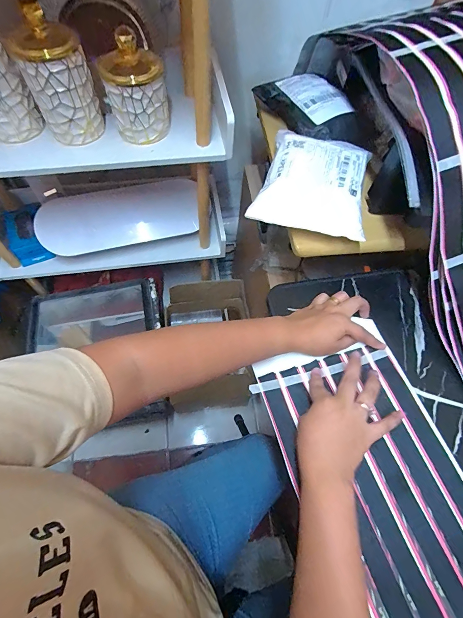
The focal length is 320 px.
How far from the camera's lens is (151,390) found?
1.085ft

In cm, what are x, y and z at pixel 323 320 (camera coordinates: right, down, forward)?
(13.0, 1.6, 44.7)

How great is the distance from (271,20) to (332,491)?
35.80 inches

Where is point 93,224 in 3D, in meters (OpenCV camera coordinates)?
(-0.339, -0.205, 0.776)

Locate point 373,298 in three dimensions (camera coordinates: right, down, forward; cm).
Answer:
(23.0, -1.7, 51.5)

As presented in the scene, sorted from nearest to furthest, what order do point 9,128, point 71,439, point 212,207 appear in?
point 71,439, point 9,128, point 212,207

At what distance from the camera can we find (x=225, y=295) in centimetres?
95.9

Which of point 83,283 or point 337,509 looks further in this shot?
point 83,283

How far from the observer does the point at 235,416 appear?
3.451ft

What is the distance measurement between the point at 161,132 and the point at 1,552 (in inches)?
24.25

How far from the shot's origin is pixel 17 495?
219mm

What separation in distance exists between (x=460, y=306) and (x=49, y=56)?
68.1cm

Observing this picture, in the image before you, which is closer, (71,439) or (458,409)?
(71,439)

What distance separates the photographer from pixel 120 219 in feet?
2.586

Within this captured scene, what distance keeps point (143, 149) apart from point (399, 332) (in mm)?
536

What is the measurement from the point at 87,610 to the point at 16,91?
2.216 ft

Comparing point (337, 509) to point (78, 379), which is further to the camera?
point (337, 509)

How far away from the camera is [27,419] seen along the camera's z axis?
238 millimetres

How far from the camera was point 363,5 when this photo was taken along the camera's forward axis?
0.692 m

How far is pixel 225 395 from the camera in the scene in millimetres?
1070

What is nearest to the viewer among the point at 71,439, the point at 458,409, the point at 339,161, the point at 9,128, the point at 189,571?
the point at 71,439

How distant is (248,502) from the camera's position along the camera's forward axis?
0.562m

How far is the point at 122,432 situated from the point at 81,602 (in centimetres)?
87.2
